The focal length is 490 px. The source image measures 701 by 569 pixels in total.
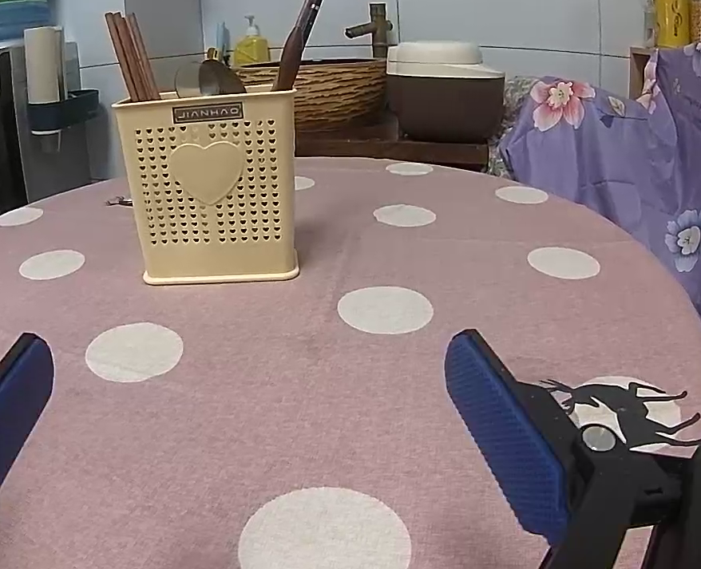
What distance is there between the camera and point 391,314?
1.182 ft

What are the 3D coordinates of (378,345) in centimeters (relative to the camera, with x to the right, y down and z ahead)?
(1.9, 4.0, 32.6)

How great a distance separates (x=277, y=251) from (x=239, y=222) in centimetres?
4.0

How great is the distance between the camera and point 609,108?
80.5cm

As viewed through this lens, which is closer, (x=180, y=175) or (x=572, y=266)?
(x=180, y=175)

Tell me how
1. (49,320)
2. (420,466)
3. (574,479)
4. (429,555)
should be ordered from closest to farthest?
1. (574,479)
2. (429,555)
3. (420,466)
4. (49,320)

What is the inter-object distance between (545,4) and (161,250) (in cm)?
124.5

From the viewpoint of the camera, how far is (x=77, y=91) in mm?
977

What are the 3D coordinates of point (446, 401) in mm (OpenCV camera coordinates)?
(57, 68, 275)

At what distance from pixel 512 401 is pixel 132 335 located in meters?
0.297

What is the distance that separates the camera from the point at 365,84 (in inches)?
37.74

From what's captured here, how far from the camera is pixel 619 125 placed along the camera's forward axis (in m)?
0.803

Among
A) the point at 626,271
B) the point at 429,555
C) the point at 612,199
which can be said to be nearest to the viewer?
the point at 429,555

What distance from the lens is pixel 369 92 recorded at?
97.8 centimetres

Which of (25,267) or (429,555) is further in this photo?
(25,267)

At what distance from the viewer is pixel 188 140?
0.339 meters

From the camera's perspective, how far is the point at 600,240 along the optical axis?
467mm

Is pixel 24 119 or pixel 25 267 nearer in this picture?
pixel 25 267

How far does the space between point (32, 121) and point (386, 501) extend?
1024mm

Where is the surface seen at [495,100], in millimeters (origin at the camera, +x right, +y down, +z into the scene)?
(283, -326, 847)

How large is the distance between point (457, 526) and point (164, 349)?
21.7cm

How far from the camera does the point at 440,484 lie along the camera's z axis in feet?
0.725

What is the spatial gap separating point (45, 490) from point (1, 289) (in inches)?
10.24
